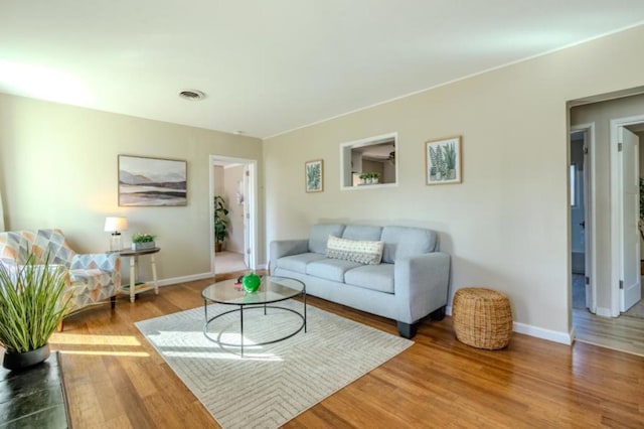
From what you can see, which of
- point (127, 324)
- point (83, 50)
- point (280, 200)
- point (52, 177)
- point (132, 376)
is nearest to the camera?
point (132, 376)

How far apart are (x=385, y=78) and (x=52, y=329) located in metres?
3.12

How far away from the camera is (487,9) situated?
193 cm

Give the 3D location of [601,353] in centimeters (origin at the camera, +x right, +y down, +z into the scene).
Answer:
(211, 105, 225)

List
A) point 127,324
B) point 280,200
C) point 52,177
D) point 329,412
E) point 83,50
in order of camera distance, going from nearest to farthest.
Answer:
point 329,412, point 83,50, point 127,324, point 52,177, point 280,200

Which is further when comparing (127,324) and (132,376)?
(127,324)

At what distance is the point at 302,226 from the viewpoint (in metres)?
4.85

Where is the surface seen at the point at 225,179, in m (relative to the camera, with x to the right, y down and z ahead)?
(-2.51, -0.91, 7.78)

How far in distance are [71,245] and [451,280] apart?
4.46 metres

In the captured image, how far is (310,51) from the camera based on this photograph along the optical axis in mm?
2445

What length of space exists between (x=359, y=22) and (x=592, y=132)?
105 inches

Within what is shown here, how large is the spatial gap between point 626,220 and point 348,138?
3.10m

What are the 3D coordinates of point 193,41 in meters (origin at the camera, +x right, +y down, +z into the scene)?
(-0.98, -1.32, 2.28)

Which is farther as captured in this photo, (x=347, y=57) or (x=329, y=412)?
(x=347, y=57)

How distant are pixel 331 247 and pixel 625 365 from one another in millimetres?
2647

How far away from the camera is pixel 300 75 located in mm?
2875

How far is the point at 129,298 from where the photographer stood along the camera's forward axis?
377 centimetres

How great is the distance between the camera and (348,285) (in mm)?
3035

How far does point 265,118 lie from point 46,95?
2456 millimetres

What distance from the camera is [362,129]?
3883 millimetres

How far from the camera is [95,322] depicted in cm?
297

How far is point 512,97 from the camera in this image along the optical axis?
2.66 m

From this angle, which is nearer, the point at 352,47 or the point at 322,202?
the point at 352,47
